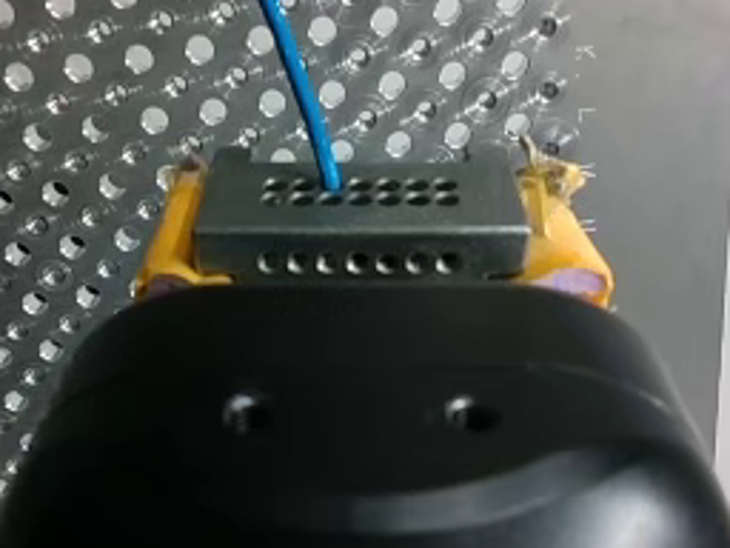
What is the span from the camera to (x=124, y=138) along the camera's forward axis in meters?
0.289

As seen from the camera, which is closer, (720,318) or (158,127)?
(158,127)

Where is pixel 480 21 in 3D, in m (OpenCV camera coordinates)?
(0.037, -0.081, 0.279)

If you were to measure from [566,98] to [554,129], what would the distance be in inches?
0.43

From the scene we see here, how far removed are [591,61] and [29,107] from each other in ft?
0.611

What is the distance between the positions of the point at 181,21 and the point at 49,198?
0.079 metres

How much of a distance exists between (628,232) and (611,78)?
2.23 inches

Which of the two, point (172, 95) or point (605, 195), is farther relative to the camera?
point (605, 195)

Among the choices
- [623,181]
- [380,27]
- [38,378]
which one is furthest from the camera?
[38,378]

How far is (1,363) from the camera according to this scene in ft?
1.066

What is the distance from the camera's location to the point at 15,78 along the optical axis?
281mm

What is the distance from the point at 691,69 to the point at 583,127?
0.038 meters

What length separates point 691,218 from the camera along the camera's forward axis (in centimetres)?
31.1

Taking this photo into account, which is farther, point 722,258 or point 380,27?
point 722,258

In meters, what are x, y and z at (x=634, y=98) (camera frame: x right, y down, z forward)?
(0.090, -0.058, 0.291)

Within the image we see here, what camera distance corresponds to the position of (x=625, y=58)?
11.25 inches

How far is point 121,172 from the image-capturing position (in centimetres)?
29.4

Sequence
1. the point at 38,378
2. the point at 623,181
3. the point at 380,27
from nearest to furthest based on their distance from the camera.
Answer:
the point at 380,27
the point at 623,181
the point at 38,378

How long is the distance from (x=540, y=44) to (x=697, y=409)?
0.163 m

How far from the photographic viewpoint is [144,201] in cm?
30.0

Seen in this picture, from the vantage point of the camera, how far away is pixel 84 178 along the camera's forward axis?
294 millimetres

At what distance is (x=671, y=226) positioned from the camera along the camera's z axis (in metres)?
0.312

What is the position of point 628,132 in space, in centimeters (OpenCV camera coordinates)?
(8.9, -4.8, 29.6)
